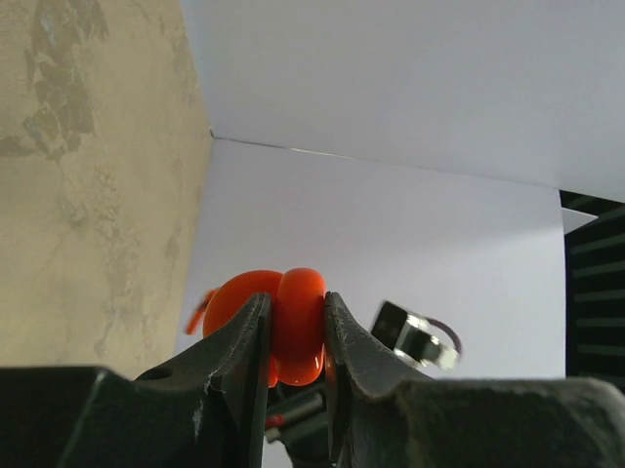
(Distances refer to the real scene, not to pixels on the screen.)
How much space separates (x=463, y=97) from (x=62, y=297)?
68.4 centimetres

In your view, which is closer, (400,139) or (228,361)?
(228,361)

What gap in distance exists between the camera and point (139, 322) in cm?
52.1

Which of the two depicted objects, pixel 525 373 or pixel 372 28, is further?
pixel 525 373

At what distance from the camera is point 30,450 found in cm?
2.9

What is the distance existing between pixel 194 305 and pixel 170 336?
101 mm

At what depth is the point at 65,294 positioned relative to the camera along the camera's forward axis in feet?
1.05

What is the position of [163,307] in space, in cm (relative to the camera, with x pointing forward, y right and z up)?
(63.8, -26.0, -11.9)

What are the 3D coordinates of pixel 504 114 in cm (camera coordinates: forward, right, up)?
(72.6, 36.0, 23.7)

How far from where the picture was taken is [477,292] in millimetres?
914

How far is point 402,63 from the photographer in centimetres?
62.7

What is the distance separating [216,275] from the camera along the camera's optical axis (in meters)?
0.82

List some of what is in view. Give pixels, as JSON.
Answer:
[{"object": "red charging case", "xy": [238, 298]}]

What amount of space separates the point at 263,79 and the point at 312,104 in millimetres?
113

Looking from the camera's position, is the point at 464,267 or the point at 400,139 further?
the point at 464,267

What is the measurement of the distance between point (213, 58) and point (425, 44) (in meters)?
0.35

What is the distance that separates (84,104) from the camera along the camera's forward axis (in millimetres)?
313

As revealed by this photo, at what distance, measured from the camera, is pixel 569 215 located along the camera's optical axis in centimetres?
119.9
